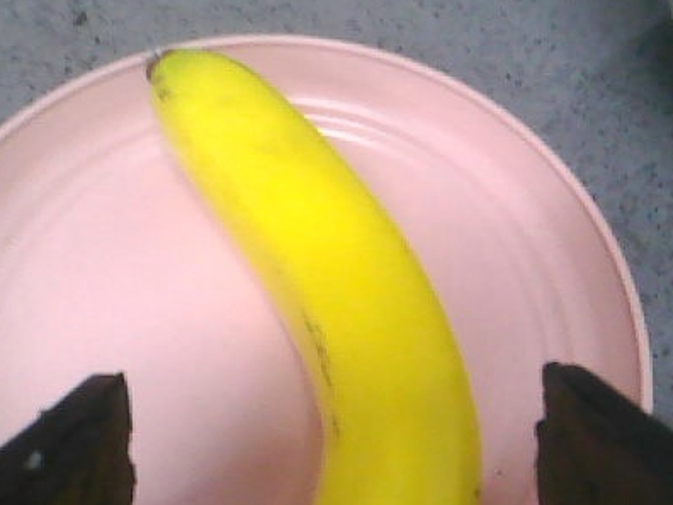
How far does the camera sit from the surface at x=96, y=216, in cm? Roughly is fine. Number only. 25
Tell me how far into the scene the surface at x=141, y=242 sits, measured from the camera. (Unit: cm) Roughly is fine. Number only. 24
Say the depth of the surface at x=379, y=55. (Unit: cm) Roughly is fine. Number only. 26
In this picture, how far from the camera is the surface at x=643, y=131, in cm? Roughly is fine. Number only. 28
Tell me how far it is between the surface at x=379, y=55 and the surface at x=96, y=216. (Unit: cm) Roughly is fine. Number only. 10
